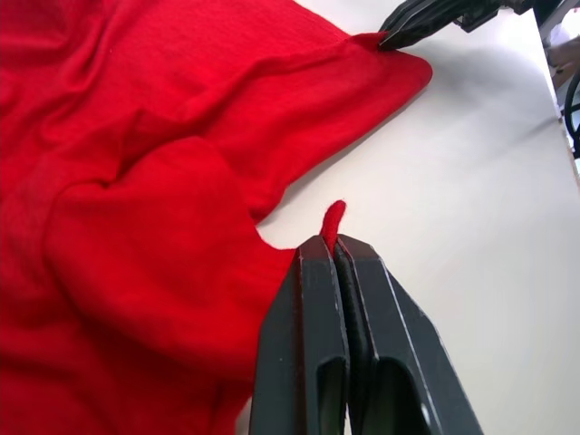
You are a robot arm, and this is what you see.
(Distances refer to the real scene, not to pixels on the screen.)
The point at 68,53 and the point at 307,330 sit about 21.7cm from each other.
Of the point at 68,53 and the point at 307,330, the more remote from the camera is the point at 68,53.
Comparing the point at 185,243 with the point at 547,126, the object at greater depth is the point at 547,126.
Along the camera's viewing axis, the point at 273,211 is 17.9cm out.
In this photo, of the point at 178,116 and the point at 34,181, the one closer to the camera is the point at 34,181.
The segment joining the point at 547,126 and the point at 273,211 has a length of 24.5cm.
